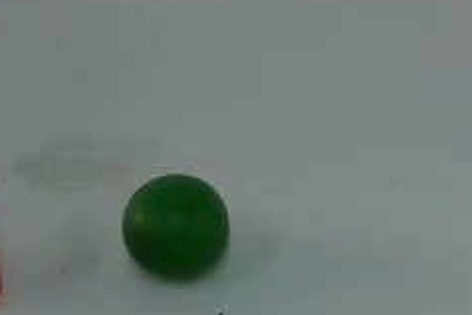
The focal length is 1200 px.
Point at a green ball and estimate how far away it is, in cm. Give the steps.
Location: (175, 228)
Endpoints: (123, 226), (229, 226)
Size in pixels = 229 - 123 = 106 px
Real size ≈ 4.3 cm
Distance = focal length × real size / size in pixels = 1200 × 4.3 / 106 = 48.7 cm
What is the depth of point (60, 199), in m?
0.543
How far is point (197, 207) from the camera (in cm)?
48.6
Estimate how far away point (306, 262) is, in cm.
51.4
